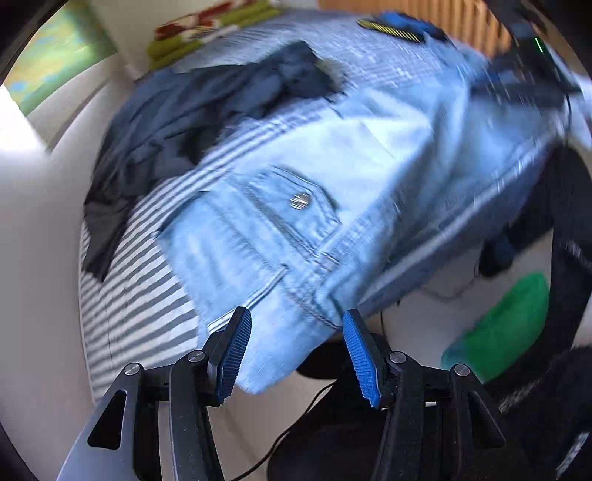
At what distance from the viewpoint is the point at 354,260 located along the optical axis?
7.74 inches

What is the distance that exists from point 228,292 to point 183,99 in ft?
1.04

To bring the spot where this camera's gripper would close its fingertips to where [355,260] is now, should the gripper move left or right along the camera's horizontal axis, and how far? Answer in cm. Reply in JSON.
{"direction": "right", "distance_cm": 5.3}

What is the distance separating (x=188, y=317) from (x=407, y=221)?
0.906 ft

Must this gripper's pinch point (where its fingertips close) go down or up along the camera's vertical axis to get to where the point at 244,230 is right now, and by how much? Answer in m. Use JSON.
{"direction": "up", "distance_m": 0.057}

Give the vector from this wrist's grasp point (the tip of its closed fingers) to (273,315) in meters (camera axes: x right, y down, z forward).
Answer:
(-0.020, 0.023, 0.070)

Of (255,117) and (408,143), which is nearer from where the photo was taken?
(408,143)

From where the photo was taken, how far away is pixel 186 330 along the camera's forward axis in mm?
251

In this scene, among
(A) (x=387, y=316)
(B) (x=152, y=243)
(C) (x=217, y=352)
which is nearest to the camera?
(C) (x=217, y=352)

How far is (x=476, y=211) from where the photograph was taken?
0.21m

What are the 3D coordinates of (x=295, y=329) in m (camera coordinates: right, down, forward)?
(0.000, 0.067, 0.189)

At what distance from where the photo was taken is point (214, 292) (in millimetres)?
237

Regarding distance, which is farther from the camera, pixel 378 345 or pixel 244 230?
pixel 244 230

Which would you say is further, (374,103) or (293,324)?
(374,103)

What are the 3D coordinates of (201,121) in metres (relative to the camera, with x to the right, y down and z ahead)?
(-0.154, -0.211, 0.306)

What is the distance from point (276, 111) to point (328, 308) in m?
0.34

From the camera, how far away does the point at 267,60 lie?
29.3cm

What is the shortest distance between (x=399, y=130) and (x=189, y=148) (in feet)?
1.01

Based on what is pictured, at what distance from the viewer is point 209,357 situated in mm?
75

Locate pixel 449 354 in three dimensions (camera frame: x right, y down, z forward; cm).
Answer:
(44.4, 29.7, 49.9)

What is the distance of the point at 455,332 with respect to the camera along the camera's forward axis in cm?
58.6

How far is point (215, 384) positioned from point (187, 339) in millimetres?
222

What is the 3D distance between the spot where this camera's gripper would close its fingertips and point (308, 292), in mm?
69

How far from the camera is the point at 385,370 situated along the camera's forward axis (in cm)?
6.8

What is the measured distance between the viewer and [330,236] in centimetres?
21.2

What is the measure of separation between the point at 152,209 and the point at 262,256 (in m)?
0.25

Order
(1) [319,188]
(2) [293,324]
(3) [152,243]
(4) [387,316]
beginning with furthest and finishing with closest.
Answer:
(4) [387,316], (3) [152,243], (1) [319,188], (2) [293,324]
